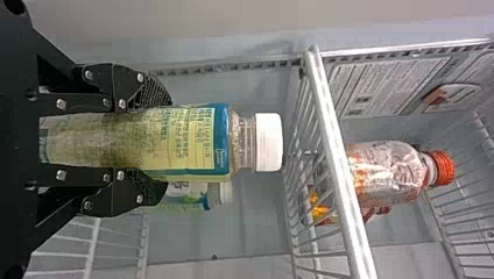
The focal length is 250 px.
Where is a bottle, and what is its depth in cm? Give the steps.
Position in the image: (192, 142)
Edges: (161, 107), (161, 179)
Apparent size = 179 - 107 = 72 px
Real size: about 4.5 cm
Distance from the camera = focal length * real size / apparent size = 250 * 4.5 / 72 = 15.6 cm
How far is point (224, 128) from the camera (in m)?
0.149
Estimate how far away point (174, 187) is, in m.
0.352
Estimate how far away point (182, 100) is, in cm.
33.7
